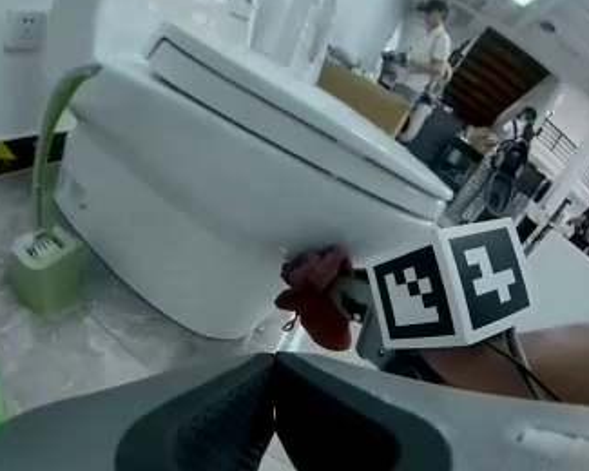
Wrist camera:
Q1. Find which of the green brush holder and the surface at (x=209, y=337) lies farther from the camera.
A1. surface at (x=209, y=337)

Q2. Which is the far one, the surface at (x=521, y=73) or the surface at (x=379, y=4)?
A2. surface at (x=521, y=73)

